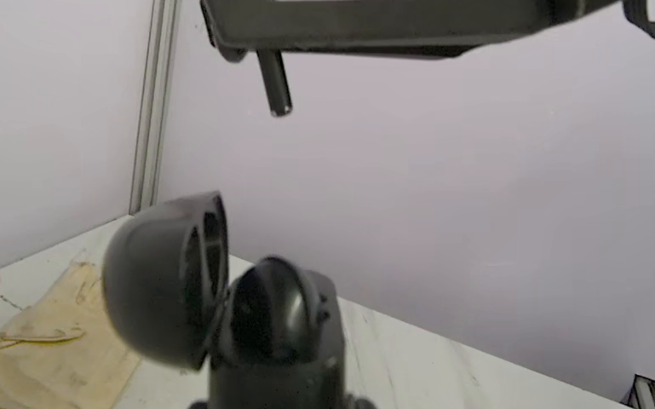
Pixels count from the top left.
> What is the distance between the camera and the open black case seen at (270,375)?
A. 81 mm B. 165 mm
A
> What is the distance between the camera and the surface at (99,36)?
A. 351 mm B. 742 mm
B
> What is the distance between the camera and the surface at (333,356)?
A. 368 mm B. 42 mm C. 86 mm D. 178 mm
C
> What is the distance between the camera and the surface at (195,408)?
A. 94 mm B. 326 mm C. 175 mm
A
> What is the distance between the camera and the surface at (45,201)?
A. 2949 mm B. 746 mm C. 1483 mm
B
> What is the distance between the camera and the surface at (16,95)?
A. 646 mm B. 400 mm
A
